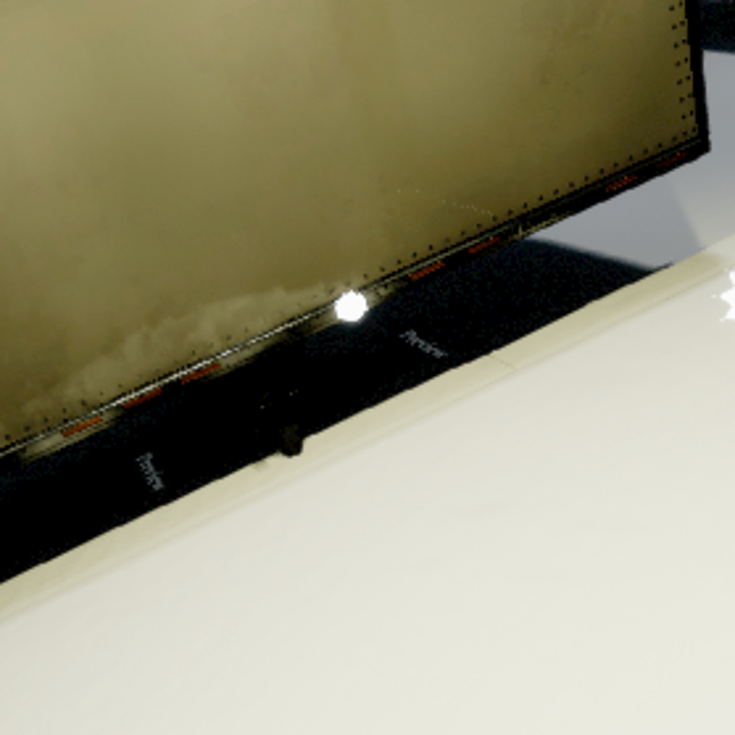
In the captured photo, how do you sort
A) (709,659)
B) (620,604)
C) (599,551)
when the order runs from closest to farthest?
(709,659), (620,604), (599,551)

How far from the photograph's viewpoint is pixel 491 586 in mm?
4424

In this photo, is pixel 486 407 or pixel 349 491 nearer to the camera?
pixel 349 491

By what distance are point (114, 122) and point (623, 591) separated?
343 cm

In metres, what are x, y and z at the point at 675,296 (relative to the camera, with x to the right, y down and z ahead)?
(2.13, -0.53, 6.64)

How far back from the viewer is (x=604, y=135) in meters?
5.92

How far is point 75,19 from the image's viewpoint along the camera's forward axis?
4089 mm

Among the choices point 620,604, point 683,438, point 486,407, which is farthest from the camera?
point 486,407

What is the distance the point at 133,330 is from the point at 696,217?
18.9ft

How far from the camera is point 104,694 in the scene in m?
4.25

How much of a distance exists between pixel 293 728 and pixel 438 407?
2.64 m

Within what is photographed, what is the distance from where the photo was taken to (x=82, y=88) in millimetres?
4213

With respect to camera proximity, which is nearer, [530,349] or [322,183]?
[322,183]

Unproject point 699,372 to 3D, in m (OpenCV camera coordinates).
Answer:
(1.95, 0.02, 5.69)

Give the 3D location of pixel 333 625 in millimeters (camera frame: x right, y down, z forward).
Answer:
(-206, 1302, 4379)

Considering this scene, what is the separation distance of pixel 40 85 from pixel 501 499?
3.39 m

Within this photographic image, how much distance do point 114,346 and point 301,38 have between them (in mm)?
2055

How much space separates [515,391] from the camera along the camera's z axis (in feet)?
19.6

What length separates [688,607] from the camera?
411cm

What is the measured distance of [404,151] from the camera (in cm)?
525

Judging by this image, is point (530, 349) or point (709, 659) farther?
point (530, 349)

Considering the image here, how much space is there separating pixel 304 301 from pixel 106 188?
1431 millimetres

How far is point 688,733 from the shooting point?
11.7 feet
